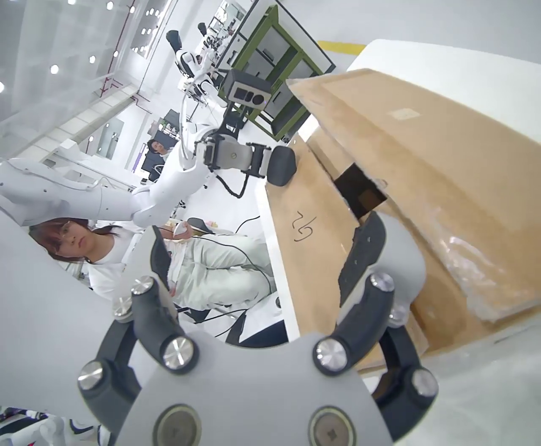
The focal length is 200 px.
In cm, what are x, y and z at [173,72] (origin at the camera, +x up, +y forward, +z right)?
(379.4, 524.5, -235.7)

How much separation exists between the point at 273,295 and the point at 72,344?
0.682m

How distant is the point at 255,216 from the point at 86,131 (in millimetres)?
5564

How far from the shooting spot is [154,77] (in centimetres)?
532.9

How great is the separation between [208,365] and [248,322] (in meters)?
0.970

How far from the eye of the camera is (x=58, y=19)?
318.7 cm

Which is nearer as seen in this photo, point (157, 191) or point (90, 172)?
point (157, 191)

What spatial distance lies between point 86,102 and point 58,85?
3.226ft

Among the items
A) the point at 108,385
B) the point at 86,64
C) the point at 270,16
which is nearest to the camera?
the point at 108,385

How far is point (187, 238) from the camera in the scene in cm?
103.2

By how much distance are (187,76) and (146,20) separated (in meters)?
4.077

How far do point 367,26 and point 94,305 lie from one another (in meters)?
2.601

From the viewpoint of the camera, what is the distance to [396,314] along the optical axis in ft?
0.232

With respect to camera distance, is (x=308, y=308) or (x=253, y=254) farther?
(x=253, y=254)

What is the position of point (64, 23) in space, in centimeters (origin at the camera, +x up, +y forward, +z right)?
(367.7, 335.2, -377.3)

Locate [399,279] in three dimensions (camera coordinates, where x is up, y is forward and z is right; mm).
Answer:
(-25, 74, 53)

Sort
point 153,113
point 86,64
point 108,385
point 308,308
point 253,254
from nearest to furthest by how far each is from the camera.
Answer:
point 108,385, point 308,308, point 253,254, point 86,64, point 153,113

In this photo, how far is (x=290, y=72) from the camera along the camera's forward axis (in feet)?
5.014

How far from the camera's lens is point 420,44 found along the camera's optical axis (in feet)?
1.266

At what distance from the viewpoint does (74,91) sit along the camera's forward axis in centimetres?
447.2

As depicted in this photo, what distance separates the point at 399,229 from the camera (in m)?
0.084

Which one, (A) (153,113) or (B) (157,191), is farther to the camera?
(A) (153,113)

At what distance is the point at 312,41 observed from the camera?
151.2cm
